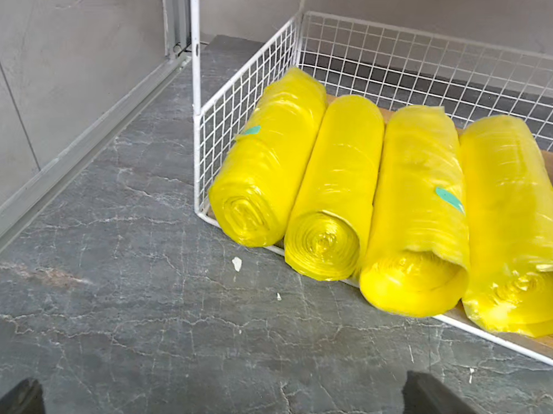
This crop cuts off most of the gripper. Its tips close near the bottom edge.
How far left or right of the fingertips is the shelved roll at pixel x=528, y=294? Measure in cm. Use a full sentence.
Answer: The TCP must translate sideways to align with the shelved roll at pixel x=528, y=294, by 15.5 centimetres to the right.
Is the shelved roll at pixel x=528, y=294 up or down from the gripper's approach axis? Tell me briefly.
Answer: The gripper should go down.
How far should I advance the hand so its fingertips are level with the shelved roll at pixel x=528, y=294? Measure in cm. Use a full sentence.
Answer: The fingertips would draw level with the shelved roll at pixel x=528, y=294 after a forward move of 8.5 centimetres.
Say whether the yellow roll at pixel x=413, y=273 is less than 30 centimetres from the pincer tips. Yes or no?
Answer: yes
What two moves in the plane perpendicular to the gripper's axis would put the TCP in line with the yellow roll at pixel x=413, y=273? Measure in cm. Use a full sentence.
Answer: Move the gripper 10.1 centimetres to the right and 3.9 centimetres down.
